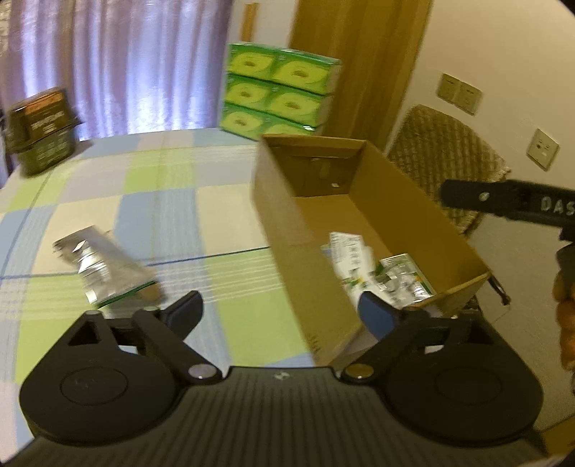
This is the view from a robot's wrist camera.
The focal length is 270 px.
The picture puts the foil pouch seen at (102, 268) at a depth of 256 mm.
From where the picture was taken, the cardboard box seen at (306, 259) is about 274 mm away.
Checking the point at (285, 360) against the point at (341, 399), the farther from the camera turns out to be the point at (285, 360).
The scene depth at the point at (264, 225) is 422 mm.
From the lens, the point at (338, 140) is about 454 mm away.
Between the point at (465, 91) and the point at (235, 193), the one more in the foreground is the point at (235, 193).
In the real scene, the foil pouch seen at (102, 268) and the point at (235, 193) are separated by 291 mm, point to point.
